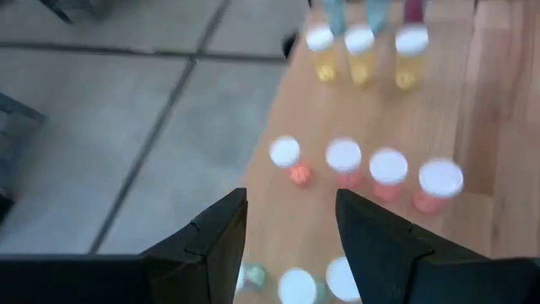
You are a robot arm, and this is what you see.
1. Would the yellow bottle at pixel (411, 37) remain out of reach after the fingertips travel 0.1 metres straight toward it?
yep
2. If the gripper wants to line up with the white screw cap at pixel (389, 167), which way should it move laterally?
right
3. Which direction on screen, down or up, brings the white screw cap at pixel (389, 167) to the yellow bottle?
up
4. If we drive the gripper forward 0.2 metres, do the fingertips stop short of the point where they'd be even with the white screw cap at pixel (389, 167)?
nope
